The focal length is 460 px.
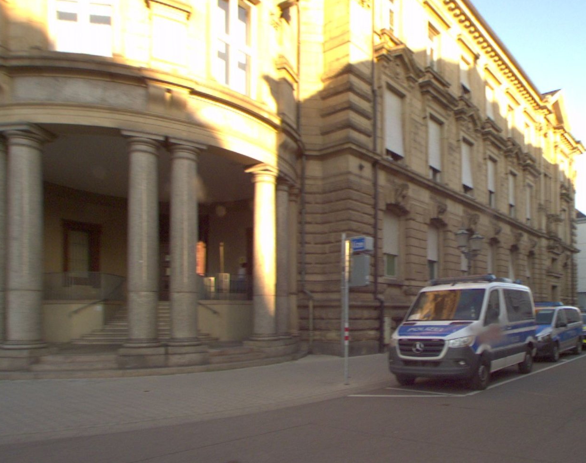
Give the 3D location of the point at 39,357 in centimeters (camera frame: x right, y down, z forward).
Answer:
(-600, 309, 1212)

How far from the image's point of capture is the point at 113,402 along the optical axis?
8.72m

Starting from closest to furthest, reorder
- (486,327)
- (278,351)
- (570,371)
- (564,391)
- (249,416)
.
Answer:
(249,416), (564,391), (486,327), (570,371), (278,351)

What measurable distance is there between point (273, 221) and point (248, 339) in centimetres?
502

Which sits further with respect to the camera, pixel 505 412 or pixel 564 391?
pixel 564 391

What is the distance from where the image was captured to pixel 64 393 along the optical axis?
956 centimetres

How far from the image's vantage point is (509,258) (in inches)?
1081

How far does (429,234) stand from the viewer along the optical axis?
70.7 ft

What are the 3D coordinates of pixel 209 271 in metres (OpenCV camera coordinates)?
(-3.54, 1.83, 21.64)

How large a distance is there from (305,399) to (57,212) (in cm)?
1516

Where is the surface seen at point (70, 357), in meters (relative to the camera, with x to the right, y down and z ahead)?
(-5.28, 3.09, 11.99)

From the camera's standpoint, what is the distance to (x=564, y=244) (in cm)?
3642

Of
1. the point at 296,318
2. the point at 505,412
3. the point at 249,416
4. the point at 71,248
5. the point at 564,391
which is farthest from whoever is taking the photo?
the point at 71,248

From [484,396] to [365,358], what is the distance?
7.41m

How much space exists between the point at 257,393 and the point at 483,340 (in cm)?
469

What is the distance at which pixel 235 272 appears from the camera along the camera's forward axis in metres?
21.1

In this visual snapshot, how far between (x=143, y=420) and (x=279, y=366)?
5.93 meters

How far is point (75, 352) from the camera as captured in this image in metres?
13.2

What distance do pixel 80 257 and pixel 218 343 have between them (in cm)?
820

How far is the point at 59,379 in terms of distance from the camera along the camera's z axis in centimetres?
1121

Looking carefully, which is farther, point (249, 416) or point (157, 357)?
point (157, 357)

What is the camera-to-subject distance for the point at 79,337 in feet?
56.1

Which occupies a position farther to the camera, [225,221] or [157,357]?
[225,221]
